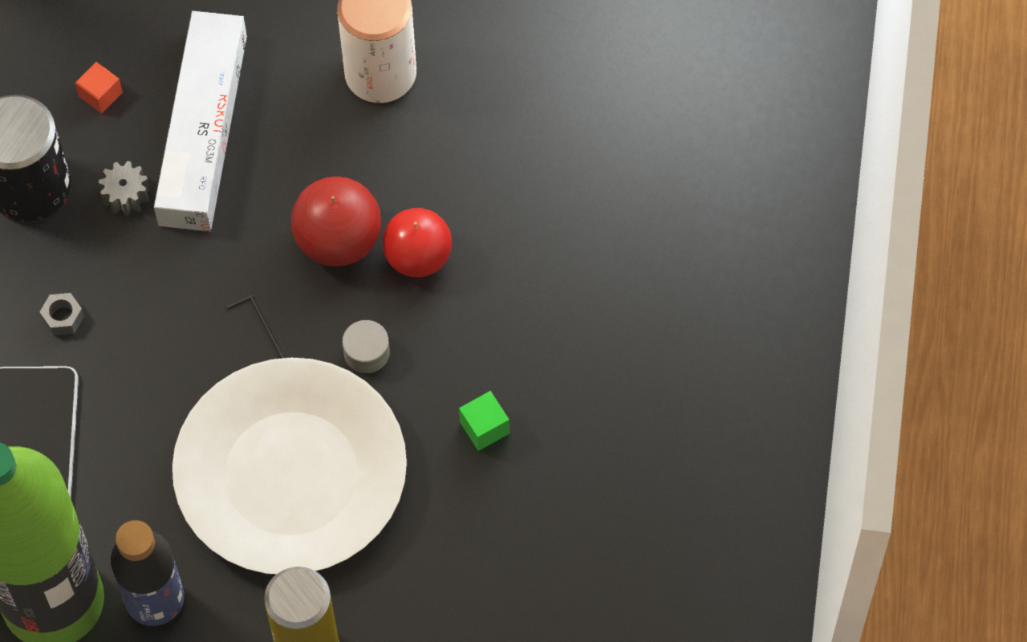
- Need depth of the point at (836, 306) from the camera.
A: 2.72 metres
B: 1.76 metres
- A
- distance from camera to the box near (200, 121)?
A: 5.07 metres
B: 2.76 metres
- B
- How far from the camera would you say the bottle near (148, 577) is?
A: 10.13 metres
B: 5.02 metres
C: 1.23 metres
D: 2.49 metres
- D
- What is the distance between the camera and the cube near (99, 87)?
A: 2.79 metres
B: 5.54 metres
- A
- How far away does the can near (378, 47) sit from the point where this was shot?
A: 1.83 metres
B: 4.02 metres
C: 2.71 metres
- C
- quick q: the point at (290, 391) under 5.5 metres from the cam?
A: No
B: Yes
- B
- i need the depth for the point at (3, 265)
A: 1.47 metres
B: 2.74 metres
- B
